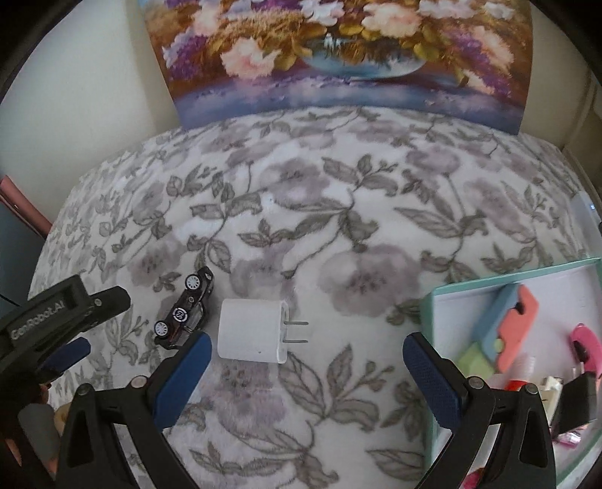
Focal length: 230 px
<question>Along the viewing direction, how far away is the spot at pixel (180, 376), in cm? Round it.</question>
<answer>Looks like 7 cm.</answer>
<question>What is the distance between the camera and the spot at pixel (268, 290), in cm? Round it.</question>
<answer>Its depth is about 17 cm.</answer>
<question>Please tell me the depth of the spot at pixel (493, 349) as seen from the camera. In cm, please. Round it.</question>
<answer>Roughly 11 cm.</answer>
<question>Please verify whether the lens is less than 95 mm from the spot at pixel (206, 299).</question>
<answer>no</answer>
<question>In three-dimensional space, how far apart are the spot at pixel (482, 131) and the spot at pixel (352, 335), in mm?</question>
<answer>It comes to 347 mm.</answer>
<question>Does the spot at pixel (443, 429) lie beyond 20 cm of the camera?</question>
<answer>no</answer>
